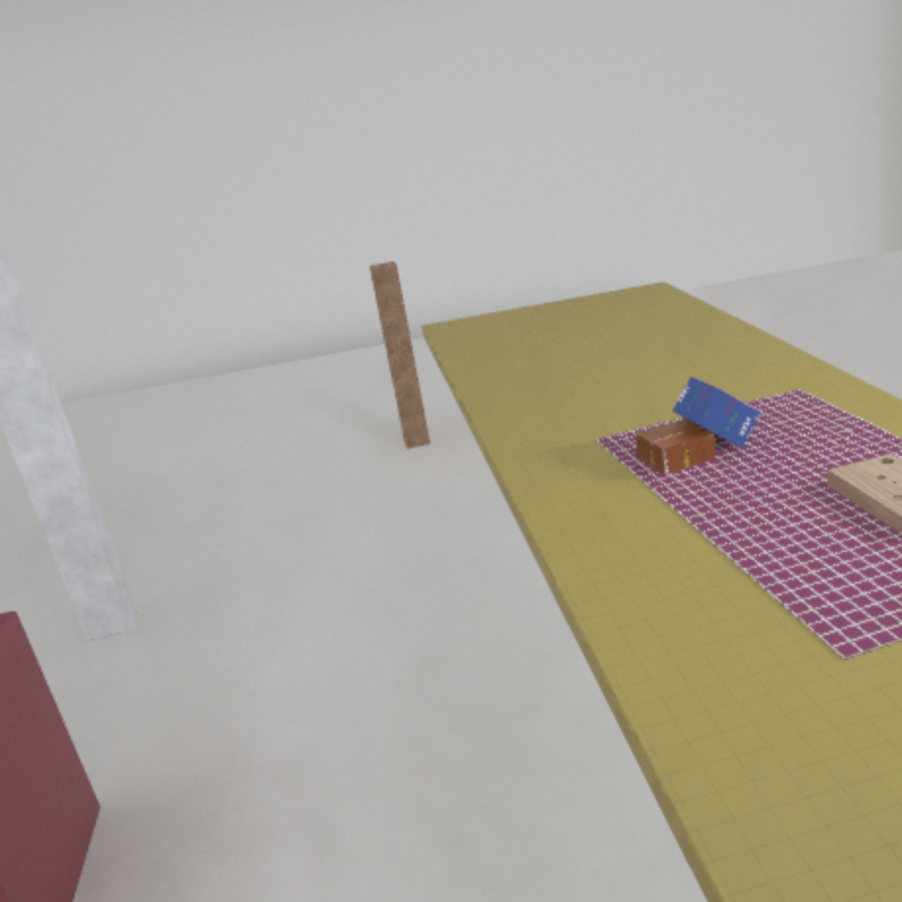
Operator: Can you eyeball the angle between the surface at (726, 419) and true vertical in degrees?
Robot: 0 deg
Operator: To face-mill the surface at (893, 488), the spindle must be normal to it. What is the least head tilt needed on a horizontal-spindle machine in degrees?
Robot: 89 deg
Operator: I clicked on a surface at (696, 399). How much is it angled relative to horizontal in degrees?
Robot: 52 deg
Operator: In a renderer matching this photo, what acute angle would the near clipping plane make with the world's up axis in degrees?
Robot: 22 deg
